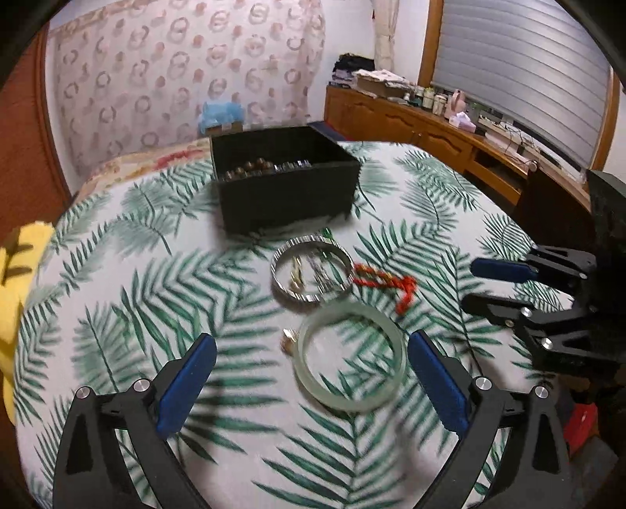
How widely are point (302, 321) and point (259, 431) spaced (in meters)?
0.076

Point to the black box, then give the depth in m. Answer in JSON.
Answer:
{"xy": [284, 185], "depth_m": 0.185}

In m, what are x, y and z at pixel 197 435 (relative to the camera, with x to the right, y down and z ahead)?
(-0.064, 0.094, 0.098)

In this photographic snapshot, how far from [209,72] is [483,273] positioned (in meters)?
2.138

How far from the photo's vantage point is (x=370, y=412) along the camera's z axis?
118 millimetres

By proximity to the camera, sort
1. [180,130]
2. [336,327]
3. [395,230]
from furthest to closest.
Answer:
[180,130], [395,230], [336,327]

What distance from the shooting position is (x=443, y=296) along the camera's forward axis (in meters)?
0.179

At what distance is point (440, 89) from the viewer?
4.306ft

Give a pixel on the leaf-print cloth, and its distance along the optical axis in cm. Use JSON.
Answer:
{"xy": [128, 274], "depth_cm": 16.5}

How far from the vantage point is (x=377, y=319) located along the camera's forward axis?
157mm

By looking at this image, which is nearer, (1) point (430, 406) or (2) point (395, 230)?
(1) point (430, 406)

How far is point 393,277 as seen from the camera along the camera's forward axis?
0.177 meters

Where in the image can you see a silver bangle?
(311, 271)

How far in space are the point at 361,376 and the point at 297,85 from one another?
225.5 cm

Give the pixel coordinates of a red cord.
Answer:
[392,284]

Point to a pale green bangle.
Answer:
(351, 358)

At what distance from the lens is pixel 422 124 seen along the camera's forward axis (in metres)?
1.175

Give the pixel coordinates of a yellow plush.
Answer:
(15, 297)

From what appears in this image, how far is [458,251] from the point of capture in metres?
0.220

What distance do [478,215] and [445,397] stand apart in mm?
306

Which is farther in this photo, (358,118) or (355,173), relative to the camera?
(358,118)

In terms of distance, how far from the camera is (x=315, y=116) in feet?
6.489

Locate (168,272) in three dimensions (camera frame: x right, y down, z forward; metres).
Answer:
(-0.118, 0.005, 0.172)
